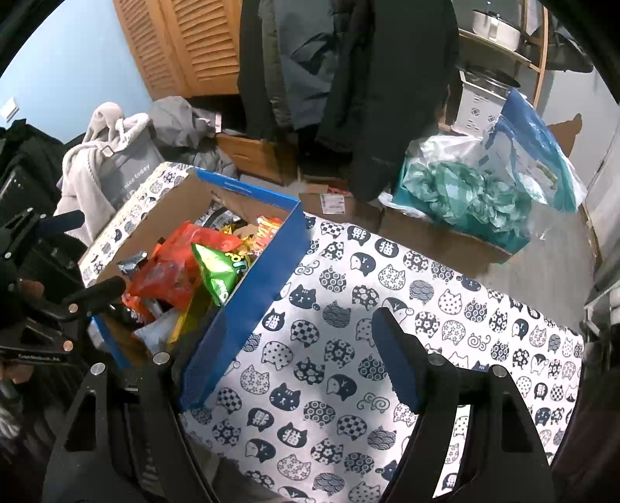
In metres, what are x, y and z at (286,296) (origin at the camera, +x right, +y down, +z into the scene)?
(-0.019, 0.066, 0.339)

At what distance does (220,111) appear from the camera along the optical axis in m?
0.907

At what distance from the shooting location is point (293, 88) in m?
0.487

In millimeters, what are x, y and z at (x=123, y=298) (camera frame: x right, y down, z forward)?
(-276, 75, 294)

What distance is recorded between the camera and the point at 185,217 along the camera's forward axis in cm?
40.4

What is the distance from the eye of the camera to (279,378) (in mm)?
280

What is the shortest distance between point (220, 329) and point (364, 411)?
0.265m

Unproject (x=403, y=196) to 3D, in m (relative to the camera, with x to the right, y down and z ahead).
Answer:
(0.210, -0.110, 0.448)

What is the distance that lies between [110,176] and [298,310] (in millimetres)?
612

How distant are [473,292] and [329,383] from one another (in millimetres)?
256

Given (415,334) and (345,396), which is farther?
(415,334)

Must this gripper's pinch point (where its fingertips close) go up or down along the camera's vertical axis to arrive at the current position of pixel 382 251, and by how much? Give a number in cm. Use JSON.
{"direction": "up", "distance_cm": 3.5}

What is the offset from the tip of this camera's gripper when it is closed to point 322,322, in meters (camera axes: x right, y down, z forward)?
(0.030, 0.063, 0.188)

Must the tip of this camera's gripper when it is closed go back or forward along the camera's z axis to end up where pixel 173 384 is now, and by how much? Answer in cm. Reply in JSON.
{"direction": "back", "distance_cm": 6.5}

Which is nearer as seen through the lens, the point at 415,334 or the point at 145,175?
the point at 415,334

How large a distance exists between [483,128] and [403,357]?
2.334 feet

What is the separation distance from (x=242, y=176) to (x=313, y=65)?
27.50 inches

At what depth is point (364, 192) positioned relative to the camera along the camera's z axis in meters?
0.480

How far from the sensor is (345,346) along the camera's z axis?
30.4 centimetres

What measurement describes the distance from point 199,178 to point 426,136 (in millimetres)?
511

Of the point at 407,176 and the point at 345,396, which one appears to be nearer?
the point at 345,396

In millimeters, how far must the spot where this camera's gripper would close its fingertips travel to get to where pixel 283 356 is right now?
195

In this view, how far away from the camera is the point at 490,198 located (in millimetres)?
341

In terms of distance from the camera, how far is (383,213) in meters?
0.549

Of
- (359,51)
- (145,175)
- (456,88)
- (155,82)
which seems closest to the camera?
(359,51)

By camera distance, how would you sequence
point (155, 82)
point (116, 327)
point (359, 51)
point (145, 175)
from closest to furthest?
1. point (116, 327)
2. point (359, 51)
3. point (145, 175)
4. point (155, 82)

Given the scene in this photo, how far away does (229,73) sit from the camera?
1.989 feet
